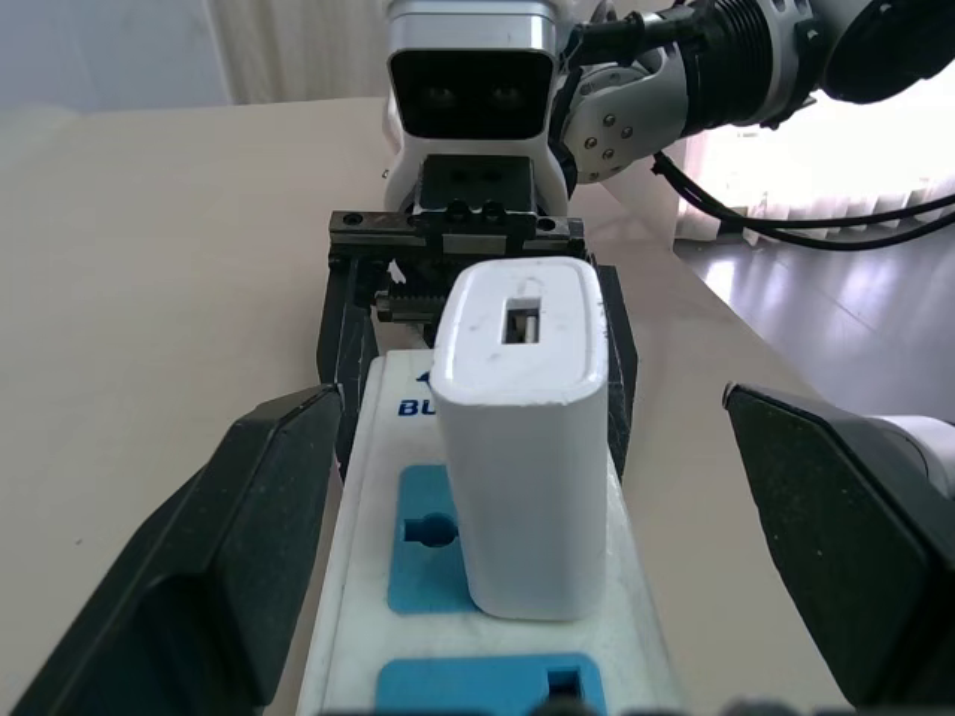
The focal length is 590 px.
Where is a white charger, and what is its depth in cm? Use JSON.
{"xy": [524, 433], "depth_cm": 7.8}
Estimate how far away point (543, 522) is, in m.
0.08
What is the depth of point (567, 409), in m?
0.08
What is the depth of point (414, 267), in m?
0.20
